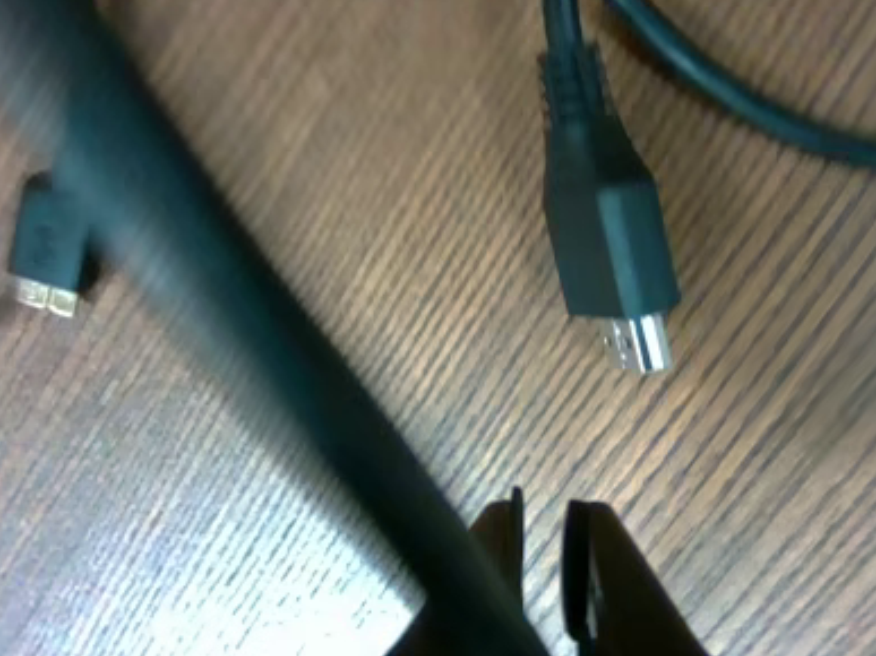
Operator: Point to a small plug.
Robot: (x=46, y=268)
